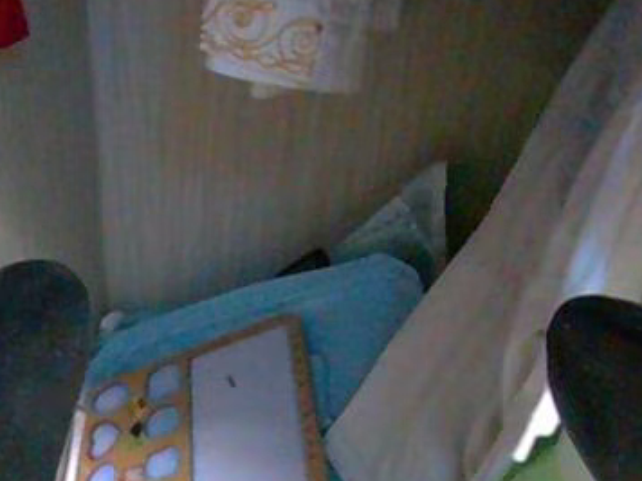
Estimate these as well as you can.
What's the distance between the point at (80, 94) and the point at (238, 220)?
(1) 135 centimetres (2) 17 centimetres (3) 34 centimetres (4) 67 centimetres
2
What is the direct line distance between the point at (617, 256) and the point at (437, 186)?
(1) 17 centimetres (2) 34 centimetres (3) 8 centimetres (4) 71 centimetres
2
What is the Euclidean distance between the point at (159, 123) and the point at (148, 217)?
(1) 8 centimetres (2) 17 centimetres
1
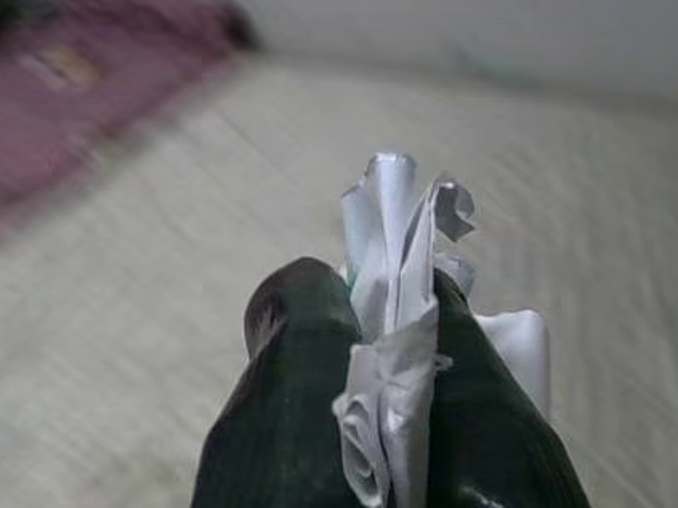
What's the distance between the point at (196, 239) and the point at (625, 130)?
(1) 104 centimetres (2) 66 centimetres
2
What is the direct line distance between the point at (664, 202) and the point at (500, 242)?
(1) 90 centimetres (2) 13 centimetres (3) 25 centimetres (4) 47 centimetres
3
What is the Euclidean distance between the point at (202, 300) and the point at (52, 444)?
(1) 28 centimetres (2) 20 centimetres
2
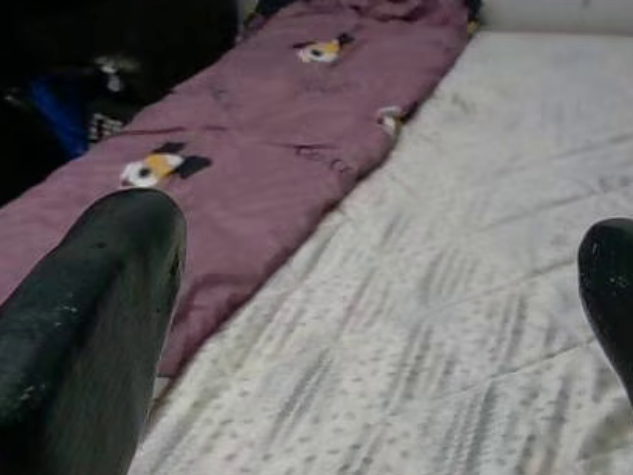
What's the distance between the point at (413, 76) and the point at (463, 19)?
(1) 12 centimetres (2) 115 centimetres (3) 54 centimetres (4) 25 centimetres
4
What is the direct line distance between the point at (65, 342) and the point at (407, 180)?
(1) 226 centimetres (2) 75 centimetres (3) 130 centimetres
2
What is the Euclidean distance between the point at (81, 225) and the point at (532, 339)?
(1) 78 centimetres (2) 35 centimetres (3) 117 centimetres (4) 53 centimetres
4
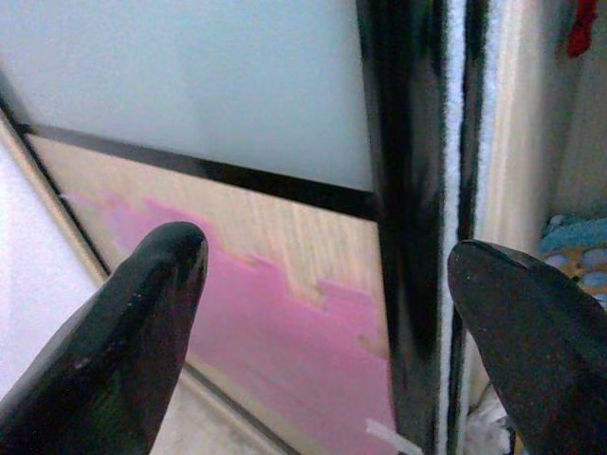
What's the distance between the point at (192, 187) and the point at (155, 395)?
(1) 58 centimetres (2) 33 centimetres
2
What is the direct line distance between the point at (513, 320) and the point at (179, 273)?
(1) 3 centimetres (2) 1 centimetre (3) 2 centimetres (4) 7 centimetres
4
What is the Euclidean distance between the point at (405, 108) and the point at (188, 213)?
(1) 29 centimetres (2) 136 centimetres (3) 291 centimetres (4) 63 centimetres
1
